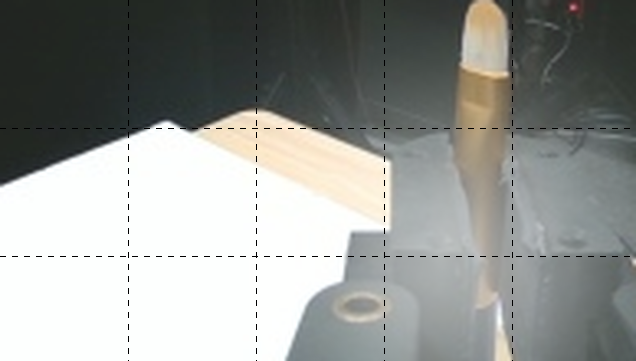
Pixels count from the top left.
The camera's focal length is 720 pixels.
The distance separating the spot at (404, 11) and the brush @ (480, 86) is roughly 1607 mm.
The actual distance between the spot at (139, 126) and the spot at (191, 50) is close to 214 mm.
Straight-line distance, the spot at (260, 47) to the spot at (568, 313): 1678 mm.
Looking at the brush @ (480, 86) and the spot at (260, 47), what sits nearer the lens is the brush @ (480, 86).
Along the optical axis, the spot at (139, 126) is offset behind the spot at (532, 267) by 1549 mm.
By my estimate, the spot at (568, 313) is 74 mm from the camera.
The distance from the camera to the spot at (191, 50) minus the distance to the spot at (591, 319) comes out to 1609 mm.
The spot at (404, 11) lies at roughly 1643 mm from the camera.
